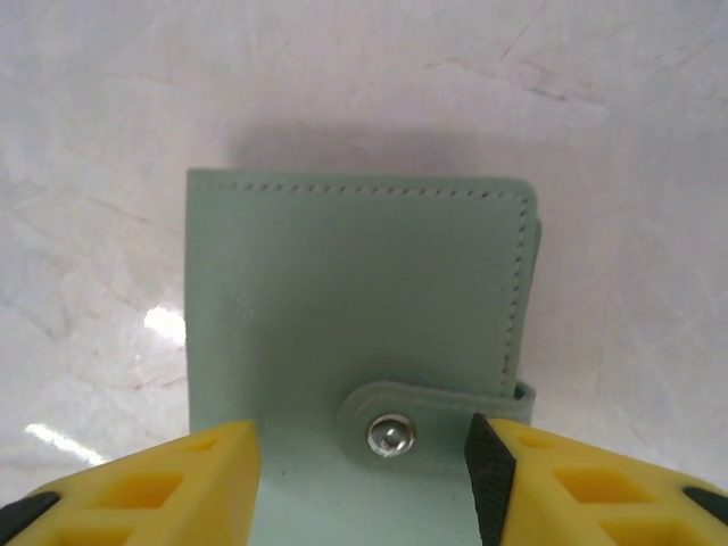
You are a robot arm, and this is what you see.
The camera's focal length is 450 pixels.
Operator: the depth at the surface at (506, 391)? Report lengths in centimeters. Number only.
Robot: 9.4
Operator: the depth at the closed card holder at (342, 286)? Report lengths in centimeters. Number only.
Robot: 9.1
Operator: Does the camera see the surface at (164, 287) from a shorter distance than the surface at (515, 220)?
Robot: No
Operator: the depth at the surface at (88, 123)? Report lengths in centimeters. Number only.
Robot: 11.1
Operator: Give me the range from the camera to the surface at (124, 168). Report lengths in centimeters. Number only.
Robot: 11.2
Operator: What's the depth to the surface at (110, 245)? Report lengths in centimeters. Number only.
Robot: 11.7
